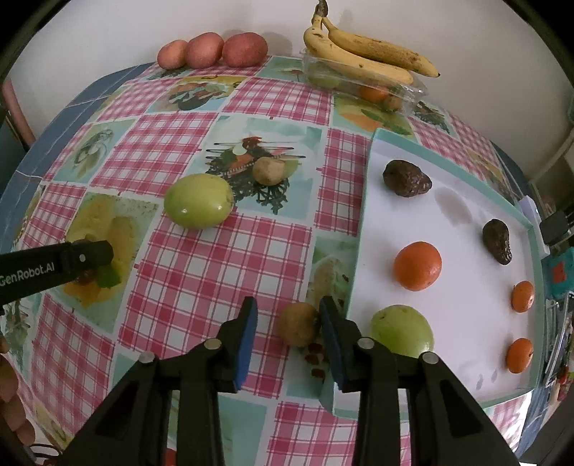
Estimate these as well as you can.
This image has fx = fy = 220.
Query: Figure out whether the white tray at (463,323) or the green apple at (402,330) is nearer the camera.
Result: green apple
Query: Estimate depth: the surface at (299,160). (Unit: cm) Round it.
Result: 19
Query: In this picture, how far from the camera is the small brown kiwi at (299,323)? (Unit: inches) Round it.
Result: 5
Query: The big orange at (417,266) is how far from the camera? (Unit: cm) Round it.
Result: 12
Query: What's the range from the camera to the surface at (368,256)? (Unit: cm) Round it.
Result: 15
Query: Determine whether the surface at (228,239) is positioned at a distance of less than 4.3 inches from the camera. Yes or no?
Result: No.
